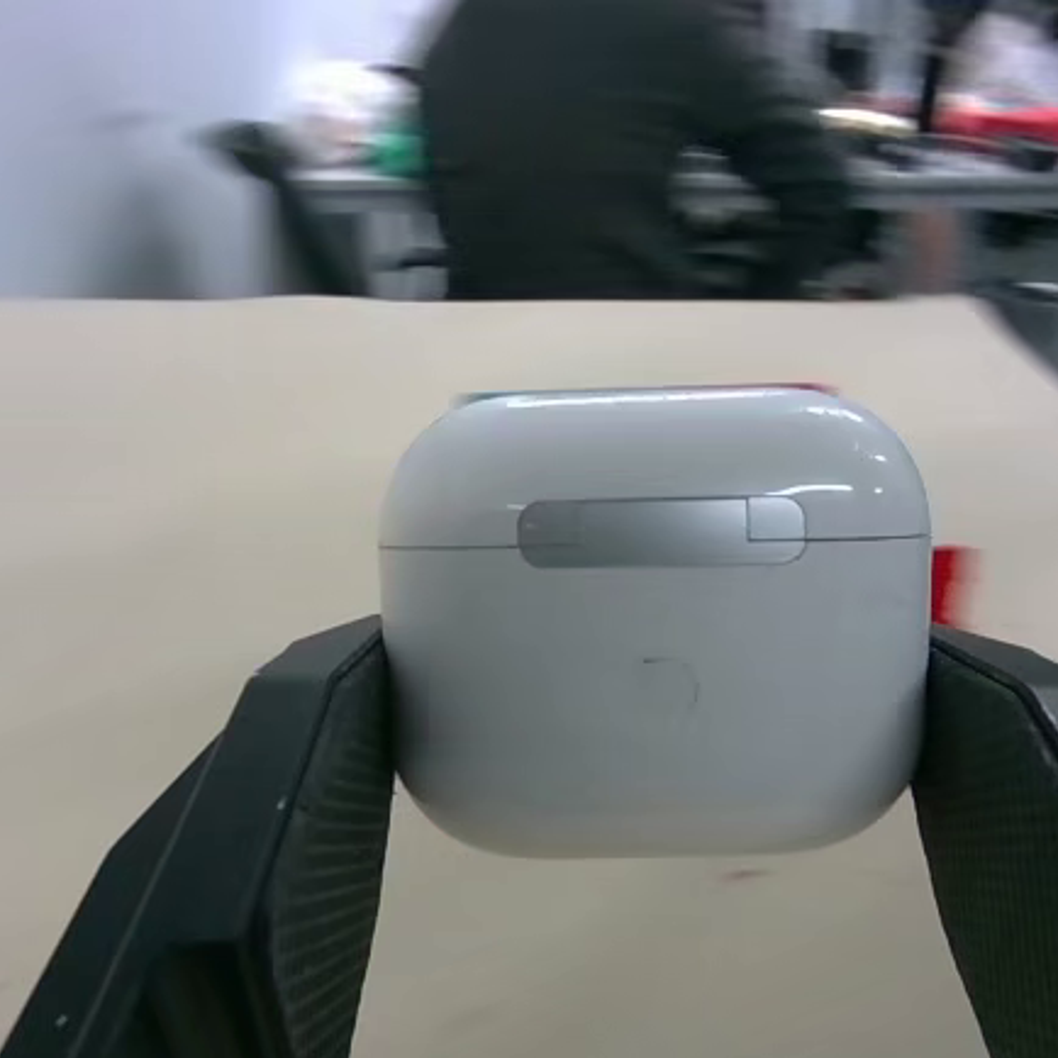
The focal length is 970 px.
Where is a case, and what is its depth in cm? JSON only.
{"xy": [654, 622], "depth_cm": 8.7}
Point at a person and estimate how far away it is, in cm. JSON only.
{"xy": [610, 125], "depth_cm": 100.1}
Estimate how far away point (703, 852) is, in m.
0.091
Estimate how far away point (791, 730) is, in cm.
8.8
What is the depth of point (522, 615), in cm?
8.8
